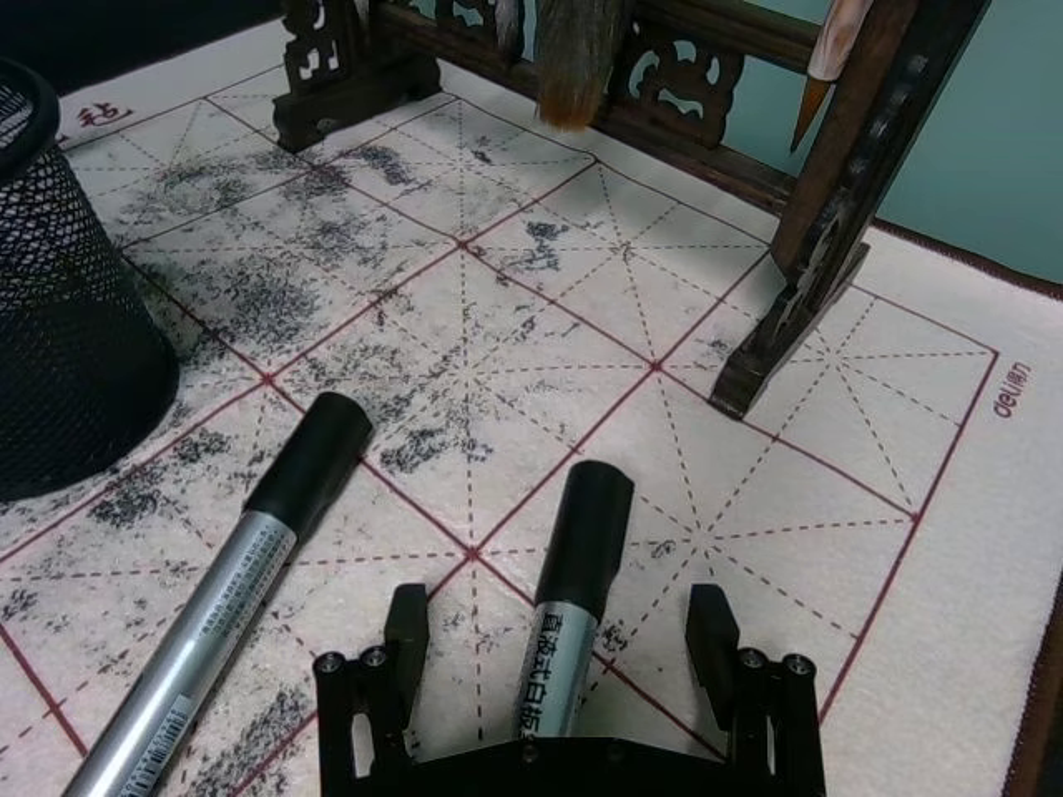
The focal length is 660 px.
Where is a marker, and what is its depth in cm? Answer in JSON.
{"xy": [311, 469], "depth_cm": 18.9}
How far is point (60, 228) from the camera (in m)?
0.17
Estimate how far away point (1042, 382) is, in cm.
24.4
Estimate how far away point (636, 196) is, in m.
0.31
